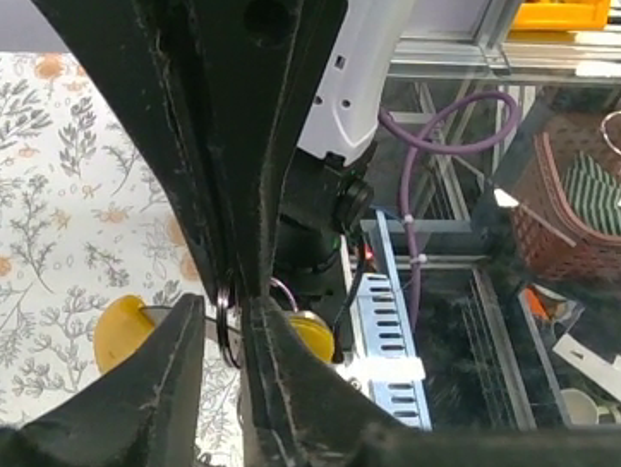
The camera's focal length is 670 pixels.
Depth of the spot at pixel (220, 205) from the viewer (cm)?
Answer: 13.3 cm
The spot at pixel (2, 421) or the spot at pixel (237, 69): which one is nearer the camera?
Answer: The spot at pixel (237, 69)
The spot at pixel (313, 220) — depth (cm)?
Answer: 47.1 cm
how far away is the spot at pixel (402, 95) from the camera in this shot
Report lengths in cm.
Answer: 74.7 cm
What's the camera depth reading for the spot at pixel (558, 375) (cm)?
Answer: 55.4 cm
Compute the depth of the spot at pixel (397, 325) in camera coordinates. Report lengths in cm.
Answer: 55.5 cm
